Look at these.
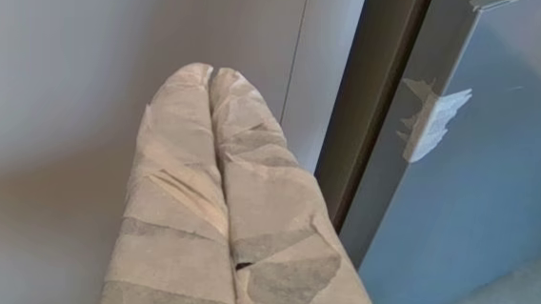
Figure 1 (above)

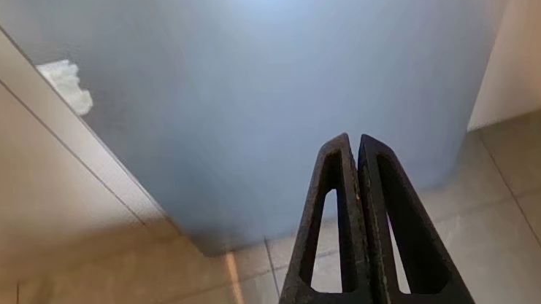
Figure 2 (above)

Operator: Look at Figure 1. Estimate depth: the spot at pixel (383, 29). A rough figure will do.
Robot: The depth is 64 cm.
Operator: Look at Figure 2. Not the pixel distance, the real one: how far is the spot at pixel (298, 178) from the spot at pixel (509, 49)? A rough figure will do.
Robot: Just about 46 cm.
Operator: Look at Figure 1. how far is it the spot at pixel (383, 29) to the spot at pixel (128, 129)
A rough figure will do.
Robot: Roughly 27 cm in a straight line.
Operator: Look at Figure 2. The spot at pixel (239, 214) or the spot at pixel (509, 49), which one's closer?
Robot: It looks like the spot at pixel (509, 49) is nearer.
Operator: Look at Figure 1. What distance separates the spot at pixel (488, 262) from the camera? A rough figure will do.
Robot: Its depth is about 117 cm.
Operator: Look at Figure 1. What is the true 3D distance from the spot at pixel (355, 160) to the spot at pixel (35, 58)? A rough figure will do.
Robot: Straight line: 44 cm.
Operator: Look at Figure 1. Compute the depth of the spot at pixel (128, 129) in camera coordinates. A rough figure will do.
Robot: The camera is 53 cm from the spot at pixel (128, 129).
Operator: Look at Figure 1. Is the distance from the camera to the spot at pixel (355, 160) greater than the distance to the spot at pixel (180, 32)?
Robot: Yep
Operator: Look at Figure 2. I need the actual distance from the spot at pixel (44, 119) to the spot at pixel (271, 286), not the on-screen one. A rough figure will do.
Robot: Approximately 60 cm.
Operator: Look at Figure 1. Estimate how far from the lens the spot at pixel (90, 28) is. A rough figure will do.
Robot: Depth: 43 cm.
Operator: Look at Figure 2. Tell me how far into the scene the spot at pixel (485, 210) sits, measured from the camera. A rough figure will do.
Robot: Close to 110 cm.
